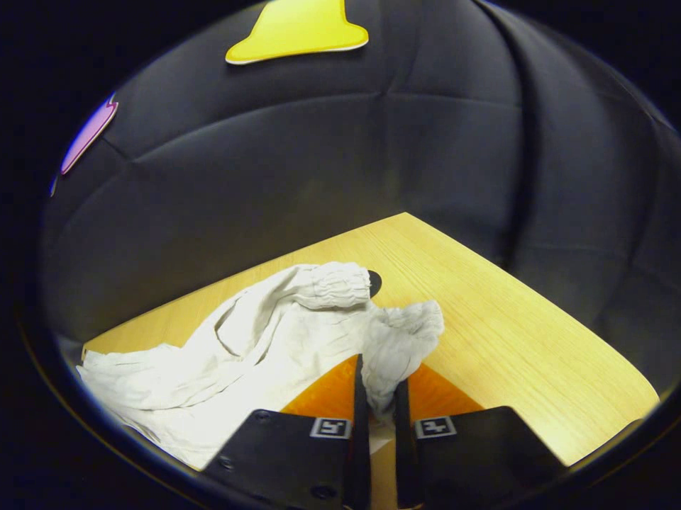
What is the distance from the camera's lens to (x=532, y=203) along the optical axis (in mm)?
265

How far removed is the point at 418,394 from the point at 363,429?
3.4 centimetres

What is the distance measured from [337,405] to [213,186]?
0.882ft

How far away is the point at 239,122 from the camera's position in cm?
19.1

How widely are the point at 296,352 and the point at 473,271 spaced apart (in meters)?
0.181

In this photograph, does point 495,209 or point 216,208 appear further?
point 495,209

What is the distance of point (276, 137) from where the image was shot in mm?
219

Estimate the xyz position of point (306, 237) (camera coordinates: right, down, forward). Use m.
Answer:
(-0.049, -0.028, 0.323)

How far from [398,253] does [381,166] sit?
0.140 metres

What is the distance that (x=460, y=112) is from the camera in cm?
24.5

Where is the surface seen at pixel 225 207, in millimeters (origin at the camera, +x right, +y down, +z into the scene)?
(-145, -67, 252)

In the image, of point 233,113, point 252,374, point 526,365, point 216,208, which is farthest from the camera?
point 216,208

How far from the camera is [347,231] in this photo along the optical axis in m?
0.340

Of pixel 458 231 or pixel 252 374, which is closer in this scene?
pixel 252 374

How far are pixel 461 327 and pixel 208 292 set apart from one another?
324 mm

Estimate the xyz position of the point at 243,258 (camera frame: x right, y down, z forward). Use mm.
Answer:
(-140, 4, 307)

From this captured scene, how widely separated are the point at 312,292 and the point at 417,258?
0.442 ft

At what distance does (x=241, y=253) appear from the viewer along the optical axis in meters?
0.301

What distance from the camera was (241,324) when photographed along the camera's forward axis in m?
0.147

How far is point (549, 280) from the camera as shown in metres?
0.279

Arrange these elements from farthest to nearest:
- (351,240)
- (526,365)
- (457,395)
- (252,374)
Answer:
(351,240), (252,374), (526,365), (457,395)

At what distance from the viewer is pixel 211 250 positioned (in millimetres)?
280
